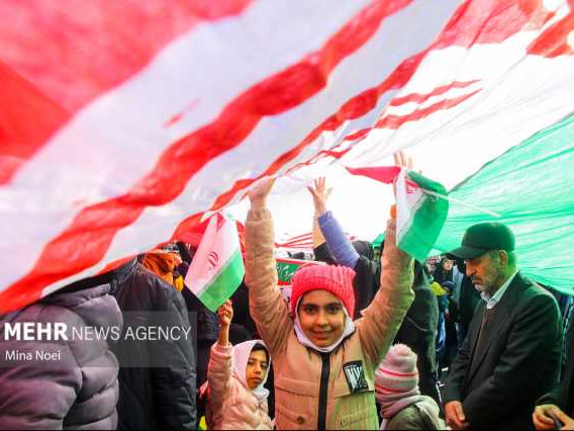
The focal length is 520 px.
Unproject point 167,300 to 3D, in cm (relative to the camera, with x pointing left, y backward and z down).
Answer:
(51, -222, 36)

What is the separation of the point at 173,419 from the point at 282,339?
2.40 feet

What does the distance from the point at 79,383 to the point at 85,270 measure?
0.39 m

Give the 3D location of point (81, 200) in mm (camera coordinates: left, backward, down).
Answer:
(369, -941, -26)

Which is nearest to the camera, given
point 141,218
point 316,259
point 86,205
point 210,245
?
point 86,205

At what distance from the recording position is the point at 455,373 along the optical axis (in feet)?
8.66

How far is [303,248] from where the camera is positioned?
685 centimetres

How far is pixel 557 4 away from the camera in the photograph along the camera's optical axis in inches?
56.9

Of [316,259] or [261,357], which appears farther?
[316,259]

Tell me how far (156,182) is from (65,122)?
0.28 metres

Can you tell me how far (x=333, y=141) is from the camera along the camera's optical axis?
1479 mm

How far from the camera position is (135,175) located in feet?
3.19

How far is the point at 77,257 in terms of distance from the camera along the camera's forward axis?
1.13 metres

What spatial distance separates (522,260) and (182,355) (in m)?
2.62

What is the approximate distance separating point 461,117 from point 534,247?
194 centimetres

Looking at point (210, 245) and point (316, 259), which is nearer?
point (210, 245)

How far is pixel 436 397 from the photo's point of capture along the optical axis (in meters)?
3.22

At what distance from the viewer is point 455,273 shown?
7592 mm

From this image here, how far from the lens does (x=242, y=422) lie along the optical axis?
6.00ft

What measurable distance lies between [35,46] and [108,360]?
43.8 inches

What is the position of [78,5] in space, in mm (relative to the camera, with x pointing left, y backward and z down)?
(287, -720, -289)

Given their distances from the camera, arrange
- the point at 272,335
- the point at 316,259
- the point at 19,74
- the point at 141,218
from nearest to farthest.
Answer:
the point at 19,74 → the point at 141,218 → the point at 272,335 → the point at 316,259

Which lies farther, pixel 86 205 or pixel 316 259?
pixel 316 259
